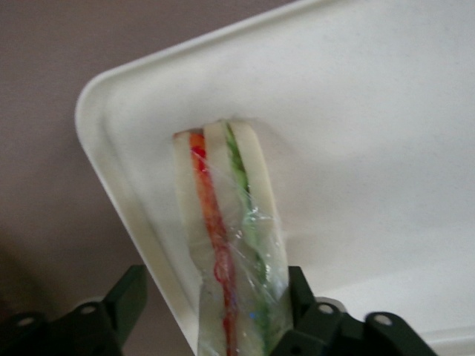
how much sideways and how much vertical for the gripper to target the tray @ <353, 90>
Answer in cm.
=> right 7.6, up 10.2
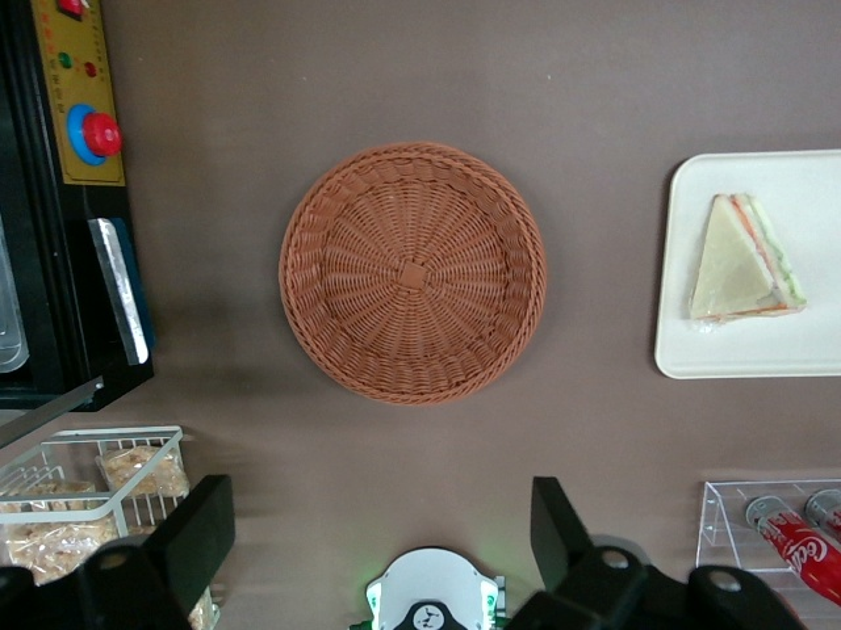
how much sideways and how much vertical for the gripper to target the basket @ <413, 256>
Answer in cm.
=> right 0.2, up 5.5
